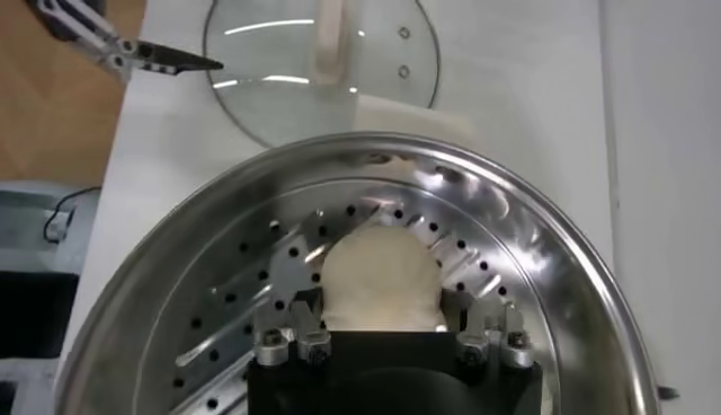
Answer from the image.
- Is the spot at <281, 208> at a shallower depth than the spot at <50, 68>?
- Yes.
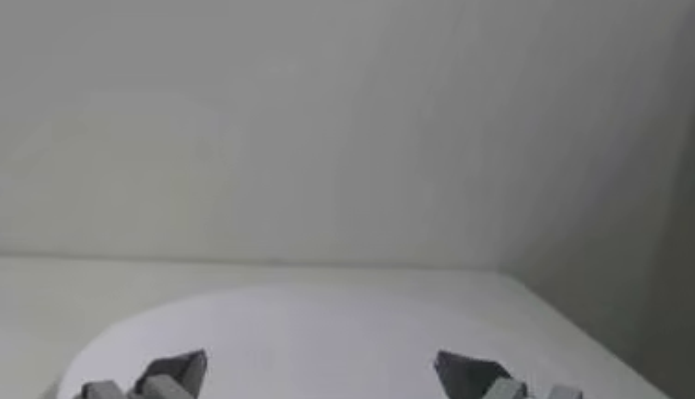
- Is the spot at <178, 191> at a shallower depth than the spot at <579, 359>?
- No.
